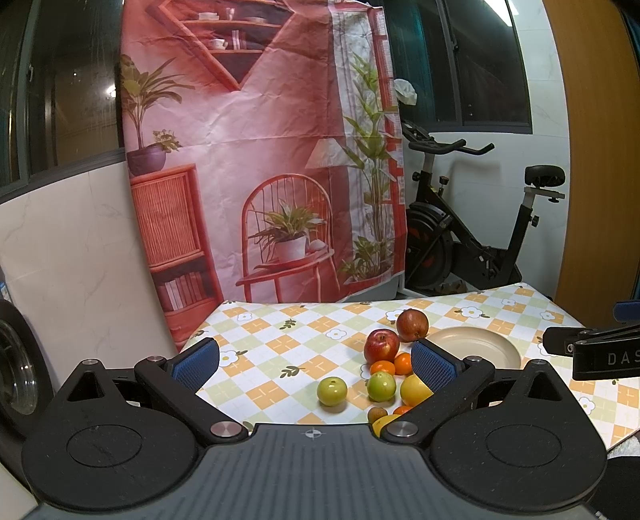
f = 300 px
Depth-wise, the red apple or the green fruit: which comes first? The green fruit
gripper aperture needed for the red apple? Around 6.4 cm
